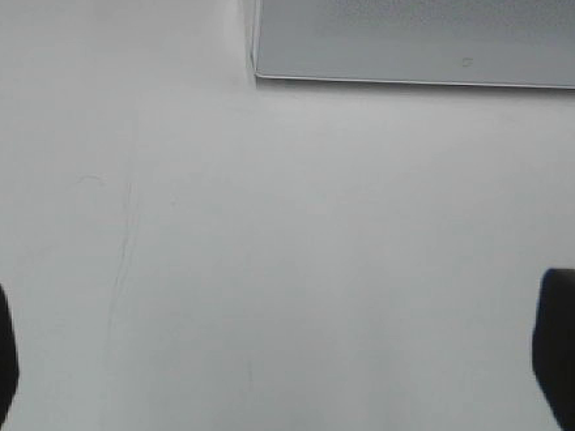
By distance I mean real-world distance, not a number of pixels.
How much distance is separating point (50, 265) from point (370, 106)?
279 millimetres

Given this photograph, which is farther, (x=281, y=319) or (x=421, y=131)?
(x=421, y=131)

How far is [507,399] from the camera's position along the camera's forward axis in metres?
0.391

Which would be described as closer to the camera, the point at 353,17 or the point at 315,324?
the point at 315,324

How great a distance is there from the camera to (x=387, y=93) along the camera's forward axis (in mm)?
546

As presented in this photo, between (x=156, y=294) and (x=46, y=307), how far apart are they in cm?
6.6

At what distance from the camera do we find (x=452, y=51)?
514mm

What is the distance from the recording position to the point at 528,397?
0.393 m

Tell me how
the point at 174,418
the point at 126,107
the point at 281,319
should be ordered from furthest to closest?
the point at 126,107, the point at 281,319, the point at 174,418

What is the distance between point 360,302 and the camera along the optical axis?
1.382ft

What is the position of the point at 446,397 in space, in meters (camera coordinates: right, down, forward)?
(0.092, 0.105, 0.388)

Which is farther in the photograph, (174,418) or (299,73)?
(299,73)

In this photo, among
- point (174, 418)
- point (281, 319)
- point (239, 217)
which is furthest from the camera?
point (239, 217)

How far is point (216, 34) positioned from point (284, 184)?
7.27 inches

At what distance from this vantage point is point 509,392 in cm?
39.4

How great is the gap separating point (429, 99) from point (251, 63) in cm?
15.4

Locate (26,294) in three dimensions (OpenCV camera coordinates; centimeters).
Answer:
(-16.1, 4.8, 40.5)

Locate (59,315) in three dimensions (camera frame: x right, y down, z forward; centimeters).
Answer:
(-13.8, 6.0, 39.8)

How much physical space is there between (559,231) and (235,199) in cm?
23.4

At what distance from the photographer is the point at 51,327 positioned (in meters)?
0.393

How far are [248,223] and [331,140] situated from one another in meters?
0.104

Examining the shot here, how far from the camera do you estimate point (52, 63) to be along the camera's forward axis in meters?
0.534

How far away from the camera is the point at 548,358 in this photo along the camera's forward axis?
4.75 inches
